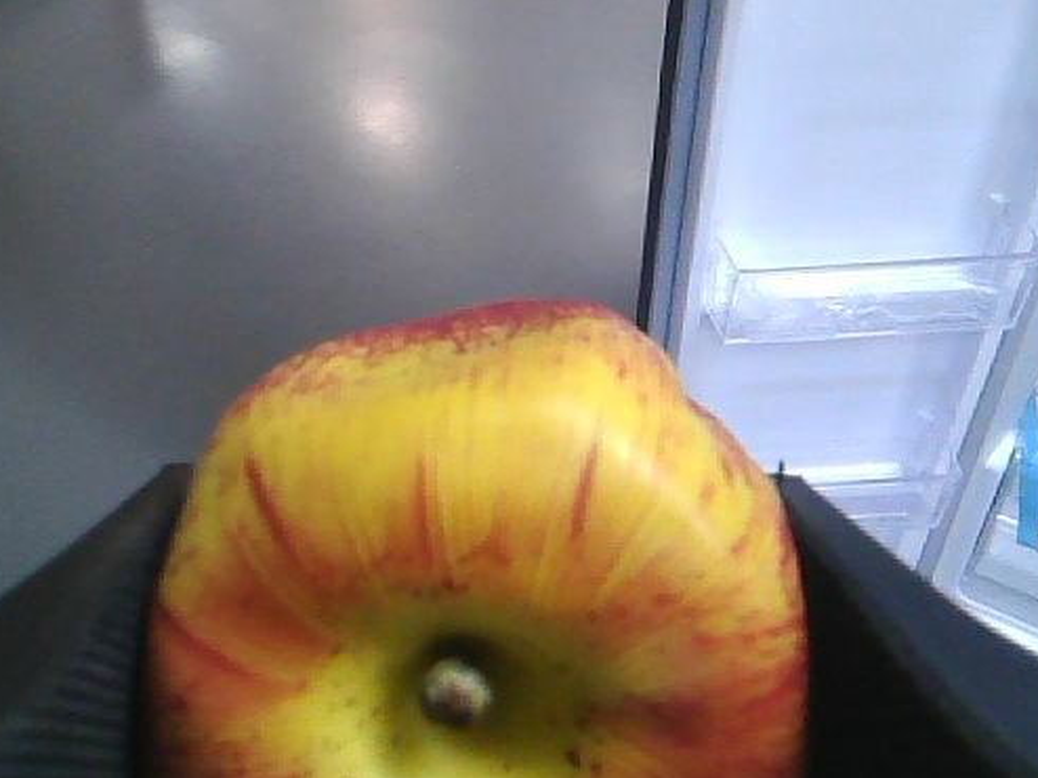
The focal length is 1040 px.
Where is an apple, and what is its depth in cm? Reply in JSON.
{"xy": [478, 581], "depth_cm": 8.6}
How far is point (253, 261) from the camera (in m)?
2.247
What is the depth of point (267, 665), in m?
0.088
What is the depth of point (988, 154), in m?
0.926
